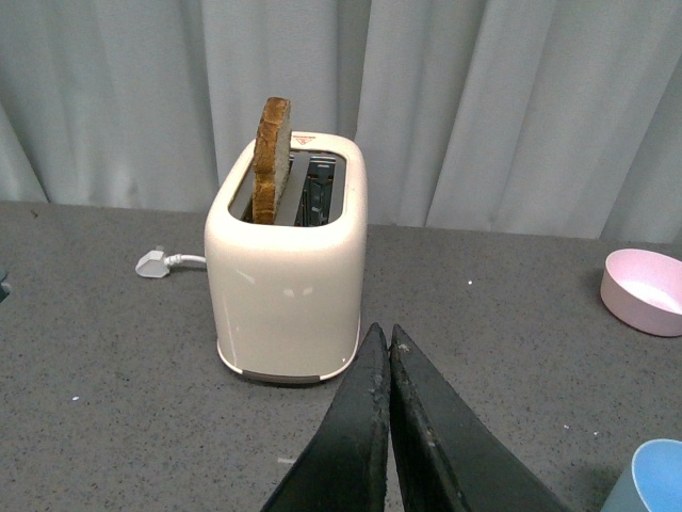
depth from camera for the spot at pixel (642, 413)
A rough figure will do. Tell me briefly.
=> 0.39 metres.
Could you estimate how far the spot at pixel (79, 370) is from the camera? A rough figure will do. Tell me briefly.
=> 0.40 metres from the camera.
What distance separates the spot at pixel (307, 259) from the spot at pixel (350, 80)? A rough figure will do. Answer in a sentence.
=> That's roughly 0.32 metres.
